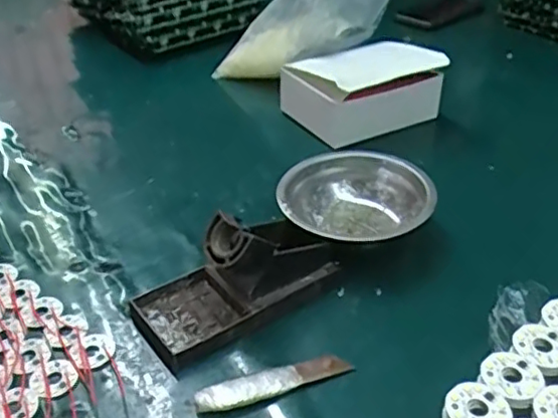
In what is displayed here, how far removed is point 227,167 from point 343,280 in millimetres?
207

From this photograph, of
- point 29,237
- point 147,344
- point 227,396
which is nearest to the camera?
point 227,396

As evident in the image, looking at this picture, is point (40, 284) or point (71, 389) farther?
point (40, 284)

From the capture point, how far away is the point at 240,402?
1.329 feet

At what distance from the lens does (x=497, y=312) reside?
0.43m

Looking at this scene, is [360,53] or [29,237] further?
[360,53]

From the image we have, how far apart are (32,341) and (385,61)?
0.44 metres

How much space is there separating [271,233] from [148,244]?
11.3cm

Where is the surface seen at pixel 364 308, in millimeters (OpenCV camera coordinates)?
(64, 75, 481)

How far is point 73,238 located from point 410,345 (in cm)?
29.8

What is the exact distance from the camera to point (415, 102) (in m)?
0.69

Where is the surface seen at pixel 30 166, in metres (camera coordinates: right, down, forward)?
(-0.255, -0.044, 0.654)

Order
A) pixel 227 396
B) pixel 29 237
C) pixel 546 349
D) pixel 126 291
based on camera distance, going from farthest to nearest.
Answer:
pixel 29 237 > pixel 126 291 > pixel 227 396 > pixel 546 349

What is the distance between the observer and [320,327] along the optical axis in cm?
46.1

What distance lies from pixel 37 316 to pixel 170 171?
0.21 m

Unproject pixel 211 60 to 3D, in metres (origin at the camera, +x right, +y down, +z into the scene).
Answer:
(-0.090, -0.197, 0.850)

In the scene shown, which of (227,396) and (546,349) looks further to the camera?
(227,396)

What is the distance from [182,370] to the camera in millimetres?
432

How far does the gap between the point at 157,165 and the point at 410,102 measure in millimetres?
274

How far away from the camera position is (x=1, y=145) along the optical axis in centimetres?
67.4

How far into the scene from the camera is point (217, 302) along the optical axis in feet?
1.58

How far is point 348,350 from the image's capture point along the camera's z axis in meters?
0.45

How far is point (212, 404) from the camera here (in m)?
0.40
